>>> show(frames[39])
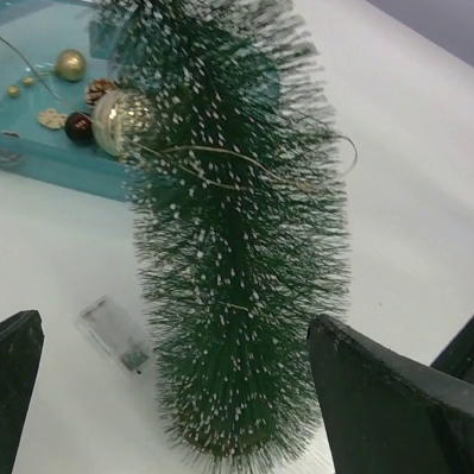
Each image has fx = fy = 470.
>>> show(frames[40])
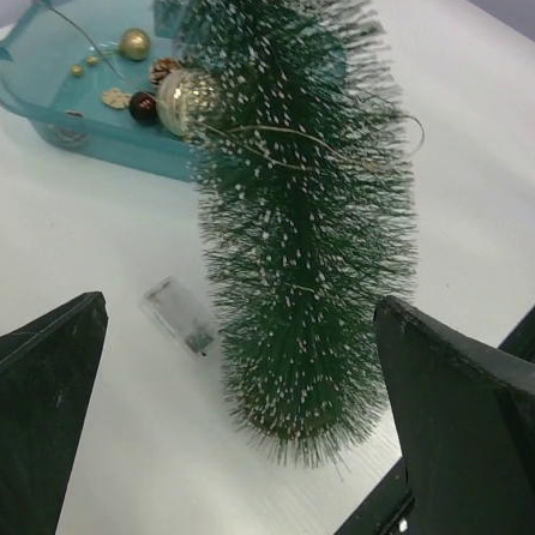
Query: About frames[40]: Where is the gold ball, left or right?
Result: left
